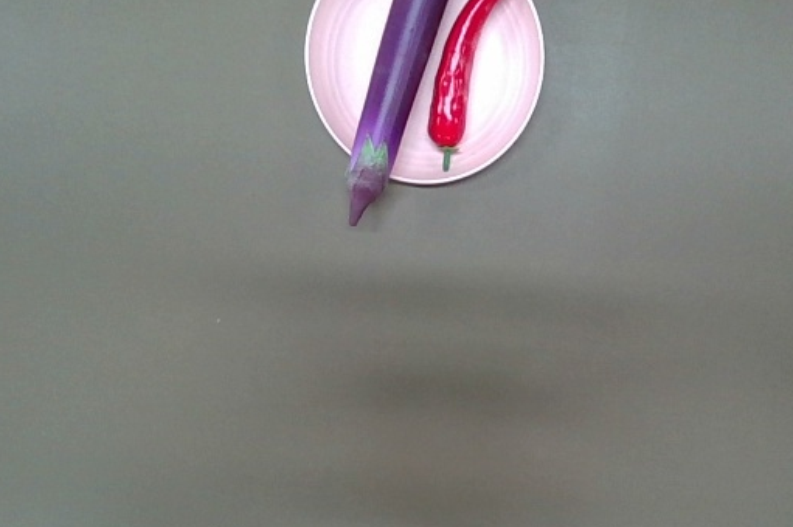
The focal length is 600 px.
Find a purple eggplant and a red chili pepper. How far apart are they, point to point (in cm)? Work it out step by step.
Purple eggplant: pixel (401, 75), depth ~ 47.6 cm
Red chili pepper: pixel (469, 56), depth ~ 49.5 cm
Gap in the image plane ~ 5.9 cm
Depth gap = 49.5 - 47.6 = 1.9 cm
Straight-line distance = sqrt(gap in the image plane**2 + depth gap**2) = sqrt(5.9**2 + 1.9**2) = 6.2 cm
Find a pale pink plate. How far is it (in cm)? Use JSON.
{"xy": [505, 118], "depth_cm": 51.5}
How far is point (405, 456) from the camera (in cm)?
60.4
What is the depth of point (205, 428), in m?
0.60
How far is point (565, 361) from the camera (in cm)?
57.7
